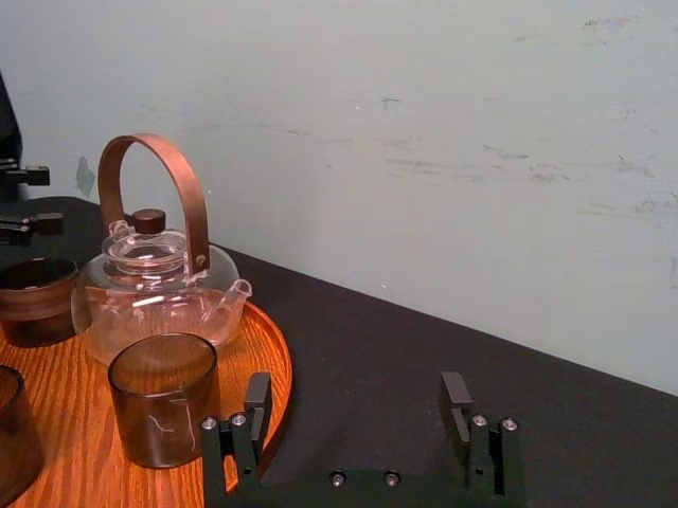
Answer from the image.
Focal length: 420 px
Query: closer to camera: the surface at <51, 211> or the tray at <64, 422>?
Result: The tray at <64, 422> is nearer the lens.
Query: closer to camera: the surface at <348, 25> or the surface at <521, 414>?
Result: The surface at <521, 414> is nearer the lens.
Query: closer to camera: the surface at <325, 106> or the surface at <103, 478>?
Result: The surface at <103, 478> is nearer the lens.
